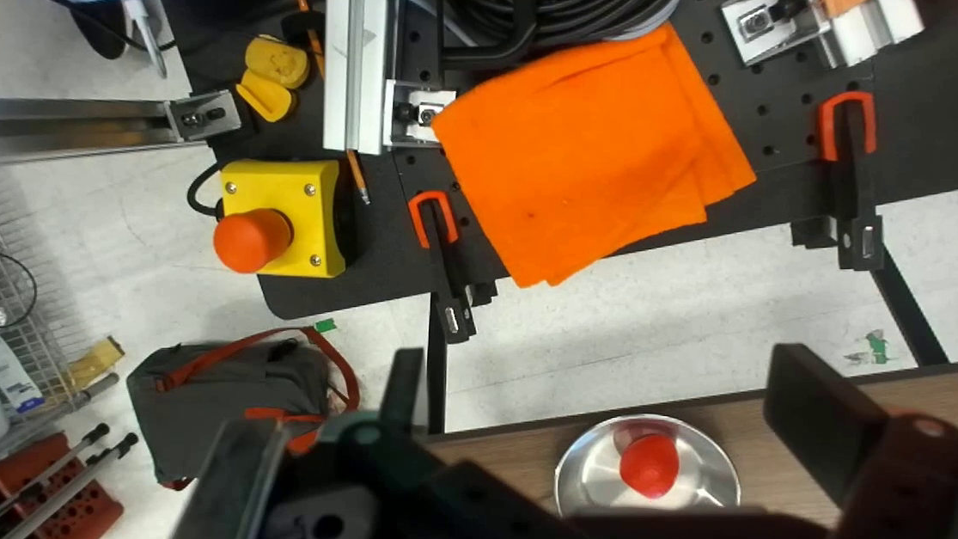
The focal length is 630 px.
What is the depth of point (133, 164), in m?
1.251
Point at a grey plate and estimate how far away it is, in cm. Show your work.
Location: (591, 489)
Endpoints: (556, 468), (728, 457)
Size in the image = sqrt((728 - 556)^2 + (468 - 457)^2) = 172 px
Actual size ≈ 13.7 cm
Depth = focal length * actual size / size in the image = 630 * 13.7 / 172 = 50.2 cm
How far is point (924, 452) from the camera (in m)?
0.108
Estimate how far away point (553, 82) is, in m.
0.437
